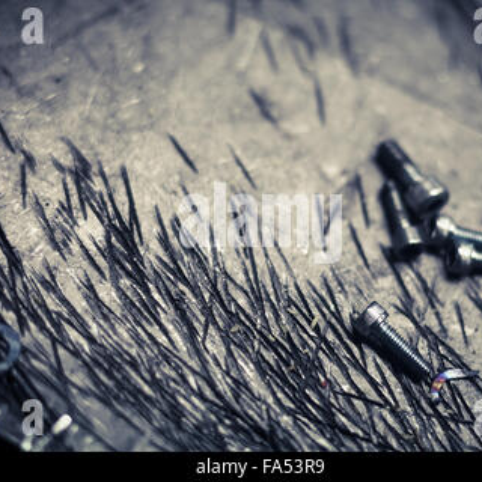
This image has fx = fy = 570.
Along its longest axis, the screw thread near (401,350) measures 1.7 centimetres.
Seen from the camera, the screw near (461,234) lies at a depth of 14.0 centimetres.
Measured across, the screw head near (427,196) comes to 0.9 centimetres.
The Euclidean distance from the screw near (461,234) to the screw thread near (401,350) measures 3.6 centimetres.
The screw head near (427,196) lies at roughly 13.9 centimetres from the camera.
